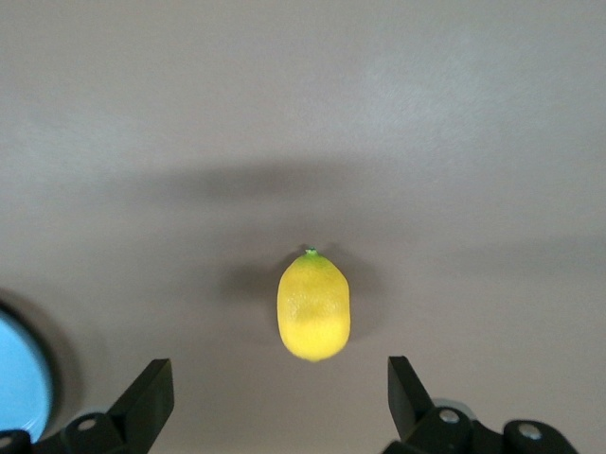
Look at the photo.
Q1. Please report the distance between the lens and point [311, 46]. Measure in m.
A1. approximately 0.288 m

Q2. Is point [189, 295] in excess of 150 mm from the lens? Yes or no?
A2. yes

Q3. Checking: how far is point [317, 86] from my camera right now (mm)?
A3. approximately 294 mm

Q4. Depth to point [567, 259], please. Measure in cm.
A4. approximately 30.3 cm

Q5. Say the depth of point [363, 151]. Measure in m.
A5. approximately 0.302 m

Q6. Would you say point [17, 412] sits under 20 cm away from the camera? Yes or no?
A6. no

